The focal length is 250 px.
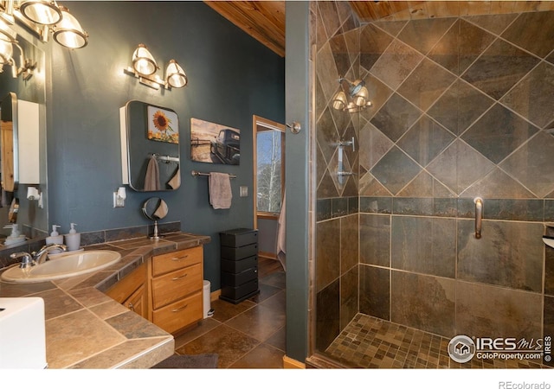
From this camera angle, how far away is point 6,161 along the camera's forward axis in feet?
4.04

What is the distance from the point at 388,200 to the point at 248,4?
88.4 inches

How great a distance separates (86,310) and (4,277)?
1.96 feet

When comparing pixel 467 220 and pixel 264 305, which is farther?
pixel 264 305

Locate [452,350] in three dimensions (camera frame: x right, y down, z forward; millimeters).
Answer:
(1190, 1061, 1722)

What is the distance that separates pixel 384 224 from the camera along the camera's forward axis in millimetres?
2064

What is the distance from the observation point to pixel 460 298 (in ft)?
5.98

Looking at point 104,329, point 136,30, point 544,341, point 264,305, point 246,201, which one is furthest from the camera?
point 246,201

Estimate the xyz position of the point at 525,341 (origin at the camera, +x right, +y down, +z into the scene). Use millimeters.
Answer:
(1604, 945, 1634)

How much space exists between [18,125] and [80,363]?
4.68ft

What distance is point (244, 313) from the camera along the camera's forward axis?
7.61 feet

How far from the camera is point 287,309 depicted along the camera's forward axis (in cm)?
157

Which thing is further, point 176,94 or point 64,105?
point 176,94

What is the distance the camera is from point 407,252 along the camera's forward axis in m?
1.99

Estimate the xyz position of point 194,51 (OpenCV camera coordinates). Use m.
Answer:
(-0.79, -1.36, 2.41)

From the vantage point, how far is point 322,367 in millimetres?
1443

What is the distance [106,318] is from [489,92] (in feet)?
7.86

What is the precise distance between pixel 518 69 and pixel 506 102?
0.69 feet

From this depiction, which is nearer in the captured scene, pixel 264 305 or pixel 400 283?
pixel 400 283

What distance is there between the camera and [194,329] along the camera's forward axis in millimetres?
2031

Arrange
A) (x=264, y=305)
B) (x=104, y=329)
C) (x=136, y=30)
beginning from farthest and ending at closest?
(x=264, y=305) → (x=136, y=30) → (x=104, y=329)

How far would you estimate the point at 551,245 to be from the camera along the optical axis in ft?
4.90

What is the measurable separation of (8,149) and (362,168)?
223 centimetres
